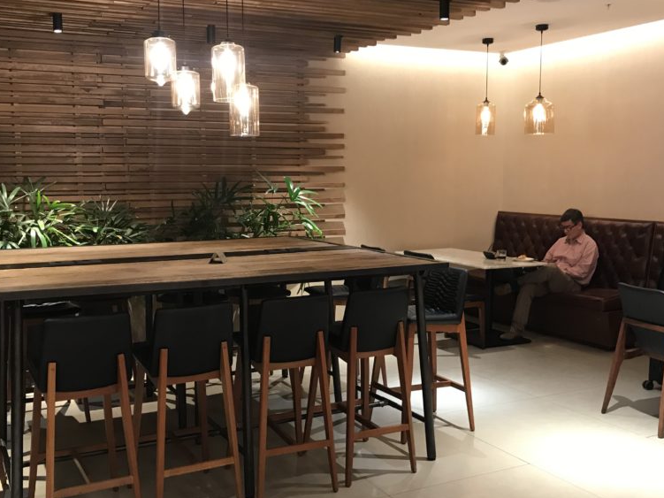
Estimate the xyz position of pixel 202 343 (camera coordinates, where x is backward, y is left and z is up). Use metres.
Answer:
(-3.30, 0.58, -0.43)

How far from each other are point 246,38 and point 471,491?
4.65 m

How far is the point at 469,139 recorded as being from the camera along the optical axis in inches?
343

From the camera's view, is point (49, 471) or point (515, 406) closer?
point (49, 471)

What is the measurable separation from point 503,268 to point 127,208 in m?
3.44

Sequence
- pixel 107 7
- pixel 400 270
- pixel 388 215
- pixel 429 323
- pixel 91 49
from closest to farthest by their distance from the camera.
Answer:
pixel 400 270 < pixel 429 323 < pixel 107 7 < pixel 91 49 < pixel 388 215

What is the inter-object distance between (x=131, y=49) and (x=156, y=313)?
4317mm

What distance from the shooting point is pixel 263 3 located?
17.8 feet

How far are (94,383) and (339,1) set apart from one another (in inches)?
136

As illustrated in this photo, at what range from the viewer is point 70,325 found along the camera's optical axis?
9.85ft

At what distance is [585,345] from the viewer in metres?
6.89

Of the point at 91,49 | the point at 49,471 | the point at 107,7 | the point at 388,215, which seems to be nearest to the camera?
the point at 49,471

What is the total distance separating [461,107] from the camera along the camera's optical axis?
862 centimetres

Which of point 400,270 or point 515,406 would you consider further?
point 515,406

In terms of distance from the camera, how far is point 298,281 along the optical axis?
3495 millimetres

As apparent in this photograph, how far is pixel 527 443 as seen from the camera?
4.30 meters

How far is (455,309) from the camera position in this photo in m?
4.53

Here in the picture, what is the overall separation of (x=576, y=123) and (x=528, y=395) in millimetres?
3693

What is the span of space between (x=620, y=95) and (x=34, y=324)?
5.86 m

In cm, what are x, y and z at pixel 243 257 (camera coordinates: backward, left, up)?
(-421, 51, -5)

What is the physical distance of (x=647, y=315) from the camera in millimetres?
4565

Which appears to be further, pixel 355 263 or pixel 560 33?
pixel 560 33

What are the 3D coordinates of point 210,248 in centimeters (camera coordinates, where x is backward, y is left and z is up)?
(-468, 77, 0)
